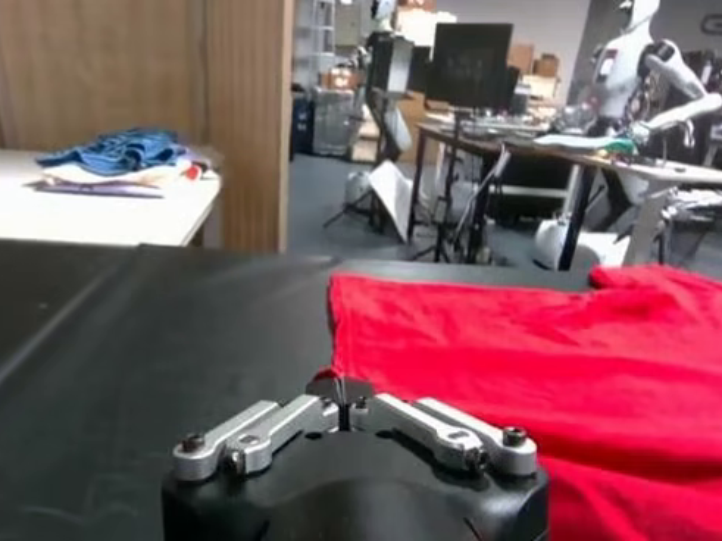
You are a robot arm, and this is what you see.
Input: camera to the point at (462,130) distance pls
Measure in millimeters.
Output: Approximately 2715 millimeters.
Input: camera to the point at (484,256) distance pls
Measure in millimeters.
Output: Approximately 2948 millimeters.
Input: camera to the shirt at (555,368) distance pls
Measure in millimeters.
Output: Approximately 381 millimeters.
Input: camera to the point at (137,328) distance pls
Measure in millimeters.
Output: Approximately 372 millimeters.
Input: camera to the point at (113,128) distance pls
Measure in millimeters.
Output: Approximately 1192 millimeters.
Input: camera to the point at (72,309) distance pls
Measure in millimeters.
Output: Approximately 390 millimeters.
